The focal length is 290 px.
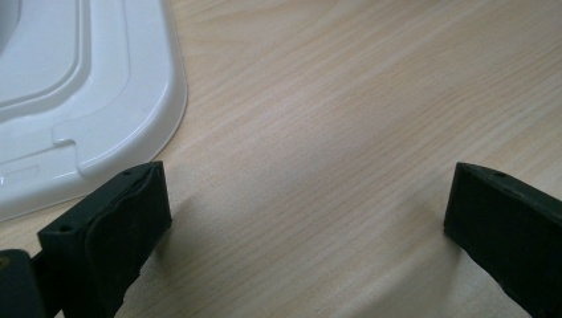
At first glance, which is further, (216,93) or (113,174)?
(216,93)

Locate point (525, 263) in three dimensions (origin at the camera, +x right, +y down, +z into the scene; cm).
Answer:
(5.3, 2.3, 6.2)

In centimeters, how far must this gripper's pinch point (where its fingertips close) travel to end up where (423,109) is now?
5.7

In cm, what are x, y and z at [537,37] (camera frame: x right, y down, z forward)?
(12.2, -5.8, 13.6)

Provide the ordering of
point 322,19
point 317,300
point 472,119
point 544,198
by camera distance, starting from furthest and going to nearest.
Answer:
point 322,19 → point 472,119 → point 317,300 → point 544,198

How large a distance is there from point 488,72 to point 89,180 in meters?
0.166

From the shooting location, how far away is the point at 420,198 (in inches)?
4.03

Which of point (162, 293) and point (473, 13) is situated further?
point (473, 13)

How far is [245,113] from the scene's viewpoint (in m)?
0.118

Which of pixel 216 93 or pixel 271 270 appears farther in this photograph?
pixel 216 93

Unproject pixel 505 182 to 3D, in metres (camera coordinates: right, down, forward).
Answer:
(0.054, 0.006, 0.068)

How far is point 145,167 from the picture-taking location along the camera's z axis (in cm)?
7.7

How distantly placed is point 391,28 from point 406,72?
0.028 meters

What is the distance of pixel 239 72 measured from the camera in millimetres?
127

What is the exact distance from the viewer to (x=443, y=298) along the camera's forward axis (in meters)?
0.088

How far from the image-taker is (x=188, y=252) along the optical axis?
95 millimetres

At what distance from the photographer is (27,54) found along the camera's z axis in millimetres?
117

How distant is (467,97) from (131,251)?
0.135m

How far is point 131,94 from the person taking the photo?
0.349 feet

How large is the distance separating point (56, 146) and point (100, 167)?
19 mm

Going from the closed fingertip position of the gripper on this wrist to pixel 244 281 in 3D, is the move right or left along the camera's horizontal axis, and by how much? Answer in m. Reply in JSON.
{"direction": "left", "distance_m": 0.021}

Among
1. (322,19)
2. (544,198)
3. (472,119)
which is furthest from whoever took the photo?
(322,19)

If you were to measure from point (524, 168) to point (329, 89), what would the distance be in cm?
8.0

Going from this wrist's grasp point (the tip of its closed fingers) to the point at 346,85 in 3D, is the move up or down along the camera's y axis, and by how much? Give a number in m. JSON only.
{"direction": "up", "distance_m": 0.039}

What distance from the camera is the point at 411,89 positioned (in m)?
0.123

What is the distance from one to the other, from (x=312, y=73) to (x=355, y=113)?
0.027m

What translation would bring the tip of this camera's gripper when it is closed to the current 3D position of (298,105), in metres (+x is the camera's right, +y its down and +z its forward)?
(-0.002, -0.030, 0.006)
